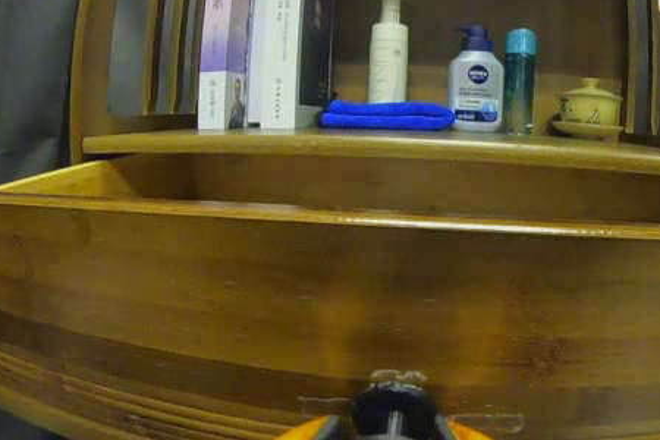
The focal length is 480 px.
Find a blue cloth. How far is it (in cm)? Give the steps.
Position in the image: (346, 116)
Opposite edges: (322, 113), (453, 119)
Apparent size = √((453 − 322)² + (119 − 113)²) = 131 px
Real size ≈ 13.4 cm
Distance = focal length × real size ÷ apparent size = 480 × 13.4 ÷ 131 = 49.1 cm
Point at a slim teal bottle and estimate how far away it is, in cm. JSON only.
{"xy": [522, 43], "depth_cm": 50.3}
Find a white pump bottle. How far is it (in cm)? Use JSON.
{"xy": [392, 31], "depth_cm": 50.2}
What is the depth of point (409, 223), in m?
0.135
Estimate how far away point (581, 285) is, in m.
0.138
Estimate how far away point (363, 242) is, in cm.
13.7
